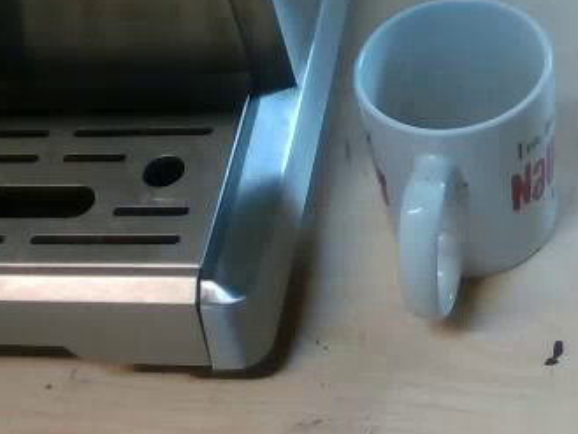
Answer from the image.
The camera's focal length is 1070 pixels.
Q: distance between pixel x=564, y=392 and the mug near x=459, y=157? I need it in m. 0.109 m
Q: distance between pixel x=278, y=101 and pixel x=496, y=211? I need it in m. 0.121 m
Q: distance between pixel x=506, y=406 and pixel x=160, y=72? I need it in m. 0.225 m
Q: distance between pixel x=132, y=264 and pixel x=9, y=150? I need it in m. 0.102 m
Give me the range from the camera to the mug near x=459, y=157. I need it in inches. 16.6 in
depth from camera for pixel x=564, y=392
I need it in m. 0.435 m
